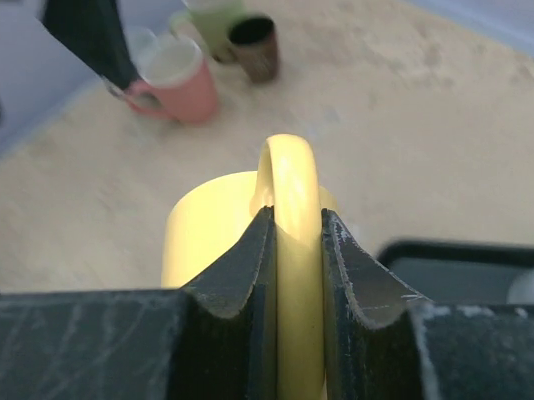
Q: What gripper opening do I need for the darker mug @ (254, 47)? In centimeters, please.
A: about 5.6 centimeters
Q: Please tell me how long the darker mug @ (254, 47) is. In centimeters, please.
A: about 9.1 centimeters
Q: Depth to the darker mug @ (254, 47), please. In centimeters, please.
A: about 56.9 centimeters
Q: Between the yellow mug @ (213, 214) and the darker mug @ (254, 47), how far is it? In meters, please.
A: about 0.441 meters
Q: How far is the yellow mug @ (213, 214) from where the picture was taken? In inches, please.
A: about 6.5 inches
